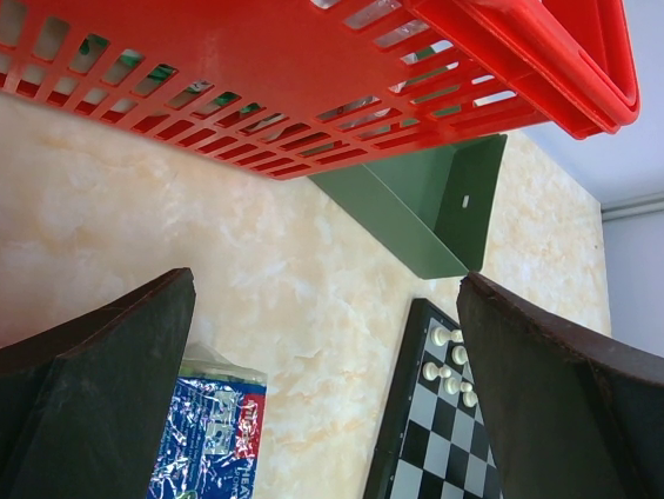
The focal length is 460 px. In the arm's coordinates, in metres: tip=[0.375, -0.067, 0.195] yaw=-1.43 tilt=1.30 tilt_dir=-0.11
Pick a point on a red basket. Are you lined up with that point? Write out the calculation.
Red basket: at (218, 59)
Where the gripper would land, going straight down: (132, 327)
Gap right in the image: about -0.025 m (as if seen from straight overhead; perspective puts the point's pixel right of the landing spot)
Gap up in the image: about 0.100 m
Image right, in the arm's axes = (cos(yaw), sin(yaw)) = (cos(-1.43), sin(-1.43)) = (0.140, -0.990)
Image up, in the arm's axes = (-sin(yaw), cos(yaw)) = (0.990, 0.140)
Move = gap right * image right + gap up * image up = -0.025 * (0.140, -0.990) + 0.100 * (0.990, 0.140) = (0.096, 0.039) m
New position = tip + move = (0.375, -0.067) + (0.096, 0.039) = (0.471, -0.028) m
Distance to move = sqrt(0.096^2 + 0.039^2) = 0.104 m
Lined up (within 0.02 m)? 0.104 >= 0.02, so no
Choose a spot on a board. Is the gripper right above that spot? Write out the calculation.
Board: at (433, 459)
Where the gripper would land, going straight down: (132, 327)
Gap right in the image: about 0.270 m
Gap up in the image: about -0.096 m
Image right, in the arm's axes = (cos(yaw), sin(yaw)) = (cos(-1.43), sin(-1.43)) = (0.140, -0.990)
Image up, in the arm's axes = (-sin(yaw), cos(yaw)) = (0.990, 0.140)
Move = gap right * image right + gap up * image up = 0.270 * (0.140, -0.990) + (-0.096) * (0.990, 0.140) = (-0.057, -0.281) m
New position = tip + move = (0.375, -0.067) + (-0.057, -0.281) = (0.318, -0.348) m
Distance to move = sqrt((-0.057)^2 + (-0.281)^2) = 0.287 m
Lined up (within 0.02 m)? 0.287 >= 0.02, so no
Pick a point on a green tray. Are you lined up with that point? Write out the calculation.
Green tray: at (424, 203)
Where the gripper would land, going straight down: (132, 327)
Gap right in the image: about 0.288 m
Gap up in the image: about 0.152 m
Image right, in the arm's axes = (cos(yaw), sin(yaw)) = (cos(-1.43), sin(-1.43)) = (0.140, -0.990)
Image up, in the arm's axes = (-sin(yaw), cos(yaw)) = (0.990, 0.140)
Move = gap right * image right + gap up * image up = 0.288 * (0.140, -0.990) + 0.152 * (0.990, 0.140) = (0.191, -0.264) m
New position = tip + move = (0.375, -0.067) + (0.191, -0.264) = (0.566, -0.331) m
Distance to move = sqrt(0.191^2 + (-0.264)^2) = 0.326 m
Lined up (within 0.02 m)? 0.326 >= 0.02, so no
